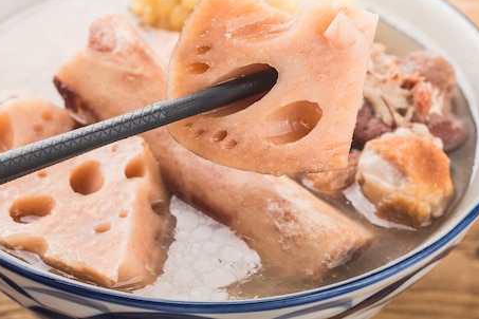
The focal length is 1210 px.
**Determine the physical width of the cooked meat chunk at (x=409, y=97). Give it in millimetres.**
32

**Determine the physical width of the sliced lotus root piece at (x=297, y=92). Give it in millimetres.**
44

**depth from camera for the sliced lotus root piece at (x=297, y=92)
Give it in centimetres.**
27.7

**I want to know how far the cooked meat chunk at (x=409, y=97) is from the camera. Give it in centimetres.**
35.7

